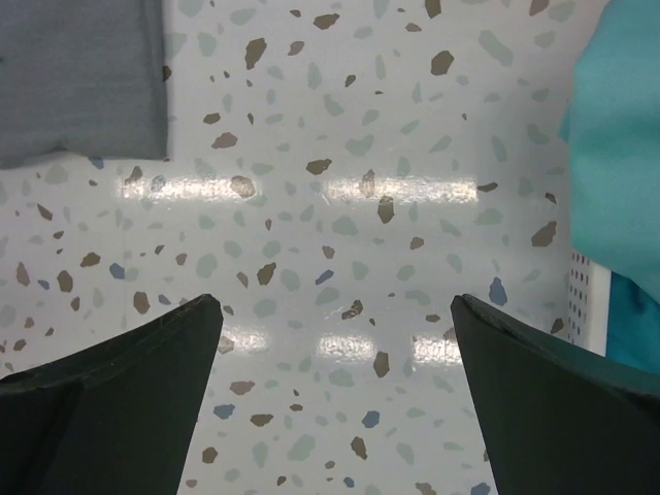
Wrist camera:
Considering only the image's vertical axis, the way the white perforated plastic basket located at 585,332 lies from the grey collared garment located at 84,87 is down.
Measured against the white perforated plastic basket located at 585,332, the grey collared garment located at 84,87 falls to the left in the image.
